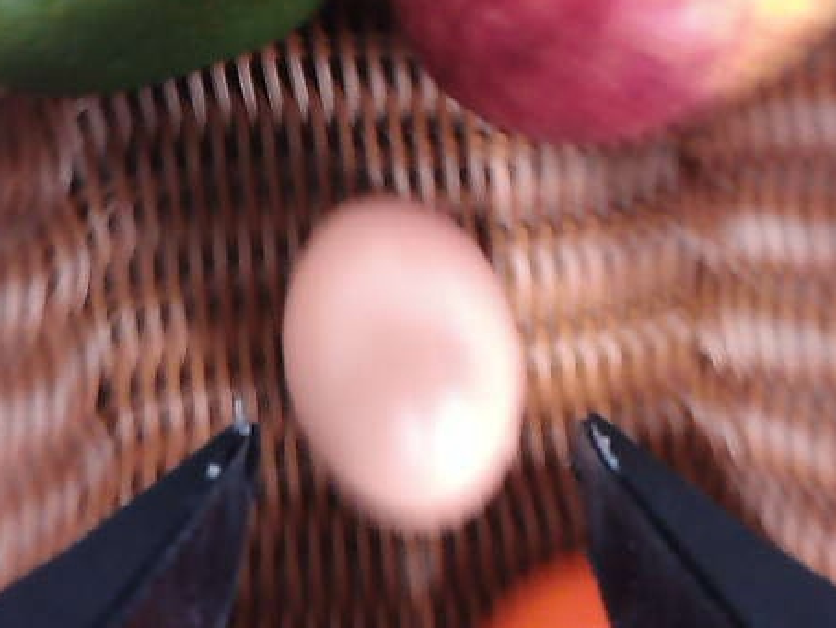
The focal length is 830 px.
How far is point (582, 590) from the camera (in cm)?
16.1
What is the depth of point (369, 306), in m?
0.14
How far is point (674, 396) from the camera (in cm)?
18.6
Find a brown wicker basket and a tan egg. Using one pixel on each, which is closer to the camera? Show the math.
Brown wicker basket: at (52, 277), depth ≈ 16.8 cm
Tan egg: at (404, 360), depth ≈ 14.2 cm
Comparison: 14.2 < 16.8
Answer: tan egg
